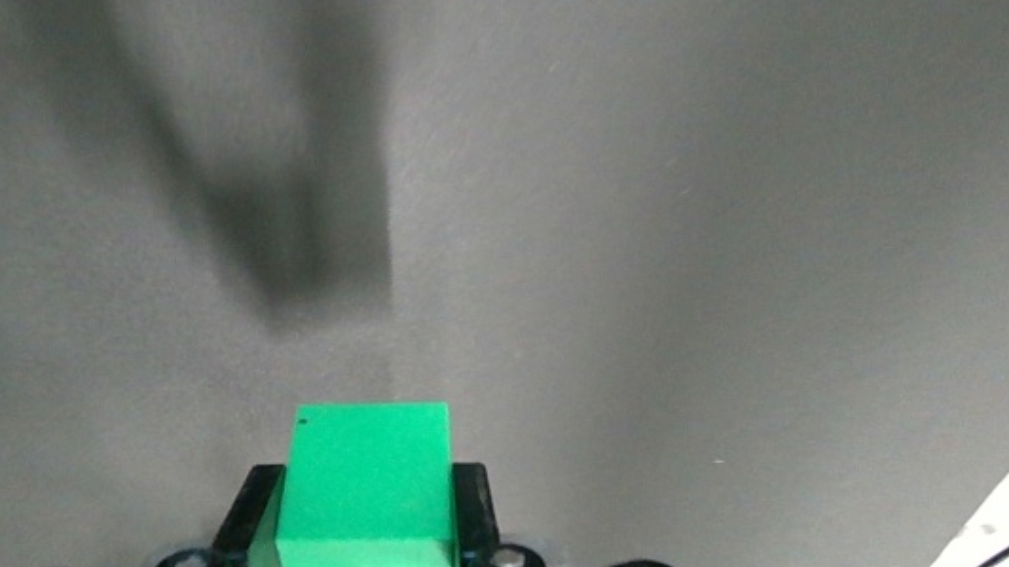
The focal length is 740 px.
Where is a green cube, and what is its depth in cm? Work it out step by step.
Location: (365, 537)
Edges: (279, 516), (451, 513)
Apparent size = √((451 − 279)² + (516 − 513)²) = 172 px
True size ≈ 3.4 cm
Distance = focal length × true size / apparent size = 740 × 3.4 / 172 = 14.6 cm
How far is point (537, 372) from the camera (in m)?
0.235
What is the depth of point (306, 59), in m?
0.162
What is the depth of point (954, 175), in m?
0.215
